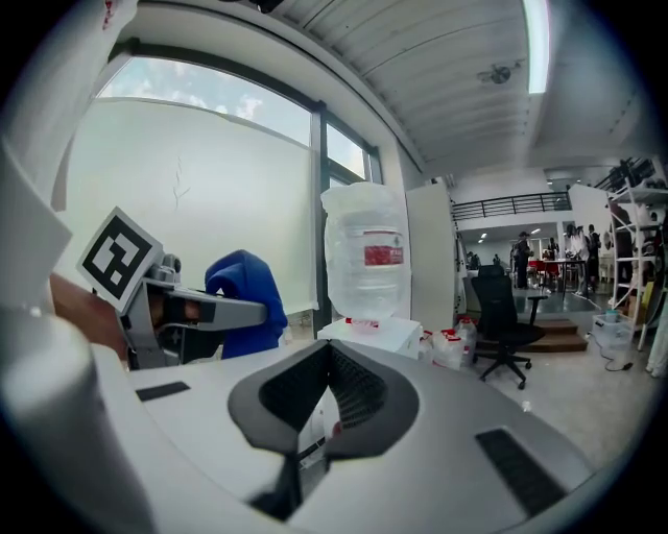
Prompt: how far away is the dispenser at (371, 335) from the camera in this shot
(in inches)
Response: 18.3 in

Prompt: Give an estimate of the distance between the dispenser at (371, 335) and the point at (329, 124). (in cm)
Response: 176.9 cm

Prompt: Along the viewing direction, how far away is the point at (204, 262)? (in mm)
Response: 638 mm

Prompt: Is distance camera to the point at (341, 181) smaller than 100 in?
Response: yes

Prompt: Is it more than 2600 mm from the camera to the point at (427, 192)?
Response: no

